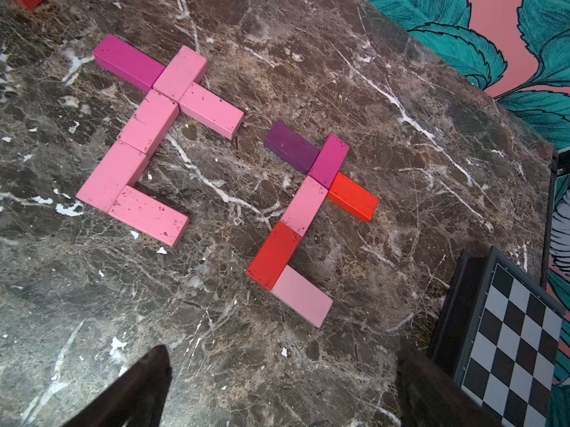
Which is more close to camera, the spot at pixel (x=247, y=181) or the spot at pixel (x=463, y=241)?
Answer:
The spot at pixel (x=247, y=181).
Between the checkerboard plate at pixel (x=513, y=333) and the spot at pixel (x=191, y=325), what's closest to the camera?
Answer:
The spot at pixel (x=191, y=325).
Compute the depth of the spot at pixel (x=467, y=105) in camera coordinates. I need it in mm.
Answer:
Approx. 399 mm.
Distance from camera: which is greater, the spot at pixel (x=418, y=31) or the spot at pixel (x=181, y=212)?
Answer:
The spot at pixel (x=418, y=31).
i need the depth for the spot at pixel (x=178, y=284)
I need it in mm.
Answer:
Approx. 223 mm.
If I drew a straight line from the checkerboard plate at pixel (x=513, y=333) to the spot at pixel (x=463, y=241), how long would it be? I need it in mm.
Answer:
Approx. 111 mm.
